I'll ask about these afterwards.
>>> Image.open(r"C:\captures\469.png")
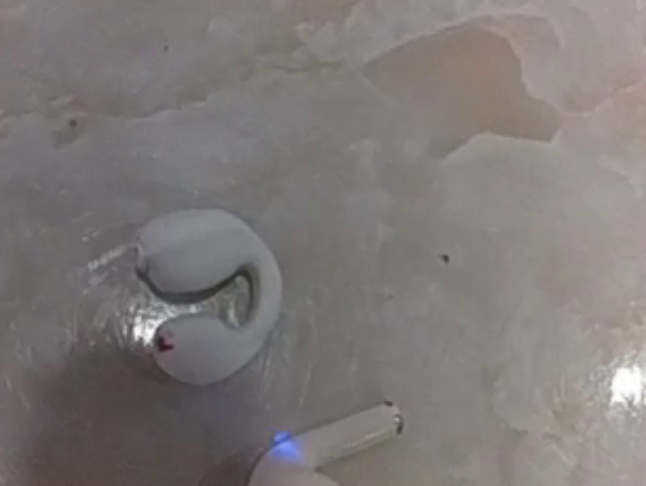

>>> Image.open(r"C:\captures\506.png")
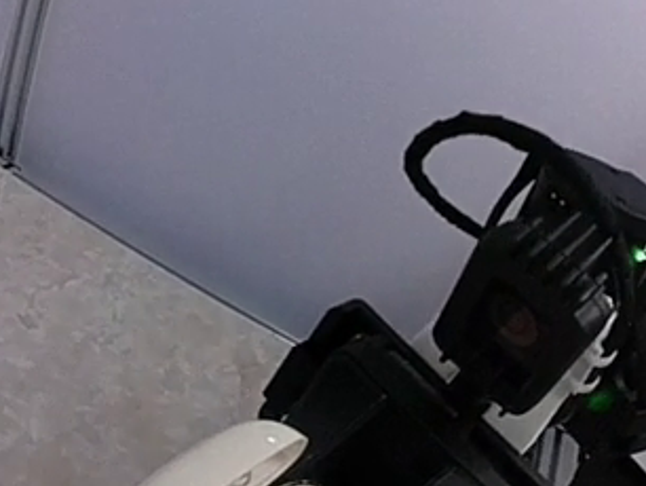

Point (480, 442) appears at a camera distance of 21.8 centimeters.
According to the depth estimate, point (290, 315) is 82.8 centimeters from the camera.
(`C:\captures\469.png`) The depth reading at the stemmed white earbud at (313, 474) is 12.6 centimeters.
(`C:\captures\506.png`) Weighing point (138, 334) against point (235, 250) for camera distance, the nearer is point (138, 334).
